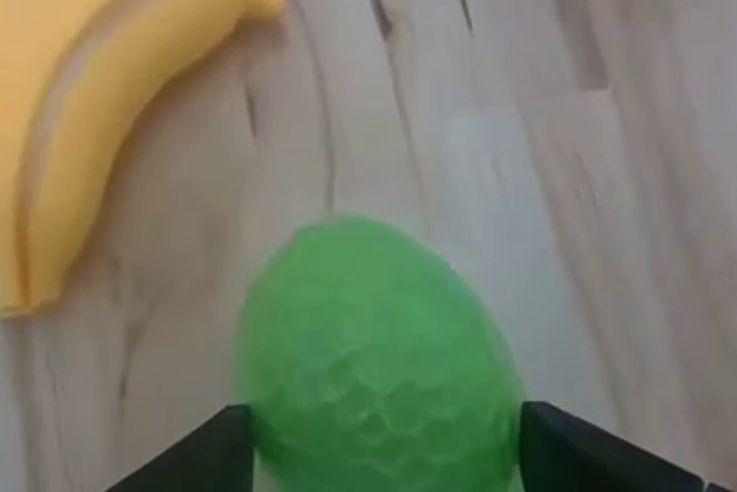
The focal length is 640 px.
Question: What's the camera depth reading for the lime-green fruit located at [378, 384]? Use centimetres. Number only.
Answer: 10.0

Question: What's the camera depth reading for the banana located at [93, 26]? Use centimetres. Number only.
Answer: 12.6

Question: left or right of the gripper, the banana located at [93, 26]?
Answer: left

Question: To line the hand up with the lime-green fruit located at [378, 384], how far left or right, and how far up or down? Use centimetres.
Answer: left by 0.3 / up by 1.1

